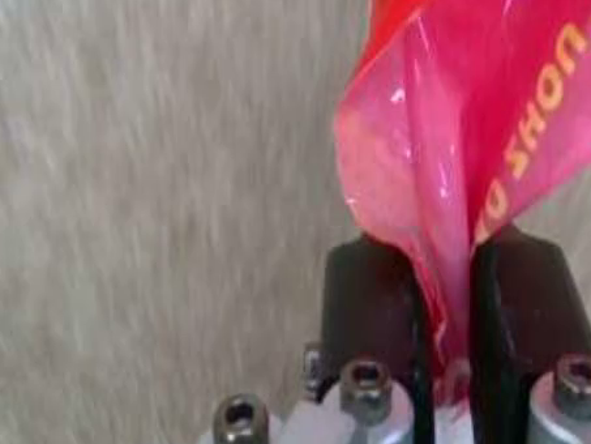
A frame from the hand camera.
The spot at pixel <453, 235> has a depth from the camera of 11.5 cm.
The camera sees the spot at pixel <531, 340> at a depth of 10.0 cm.
The distance between the camera and the spot at pixel <313, 169> comes out to 20.2 cm.
